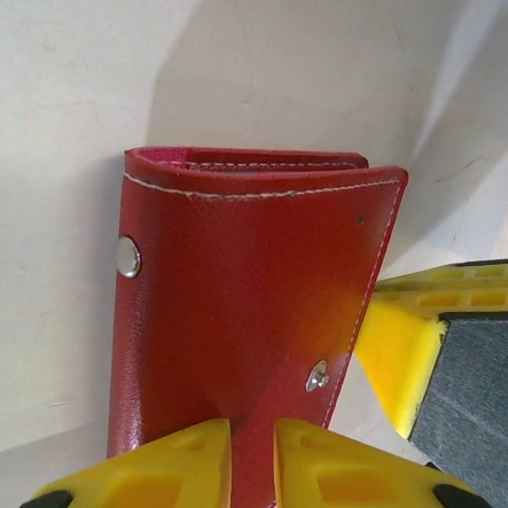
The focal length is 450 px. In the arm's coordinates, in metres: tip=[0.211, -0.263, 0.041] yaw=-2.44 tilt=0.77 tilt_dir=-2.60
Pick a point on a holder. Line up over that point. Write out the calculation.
Holder: at (244, 286)
Going straight down, the gripper lands at: (235, 427)
Gap right in the image ~ 0.003 m
Gap up in the image ~ 0.035 m
Image right, in the arm's axes = (cos(yaw), sin(yaw)) = (cos(-2.44), sin(-2.44)) = (-0.764, -0.645)
Image up, in the arm's axes = (-sin(yaw), cos(yaw)) = (0.645, -0.764)
Move = gap right * image right + gap up * image up = 0.003 * (-0.764, -0.645) + 0.035 * (0.645, -0.764) = (0.020, -0.029) m
Target = tip + move = (0.211, -0.263) + (0.020, -0.029) = (0.231, -0.292) m
Length of the move = sqrt(0.020**2 + (-0.029)**2) = 0.035 m
Lined up before moving (within 0.02 m)? 0.035 >= 0.02, so no
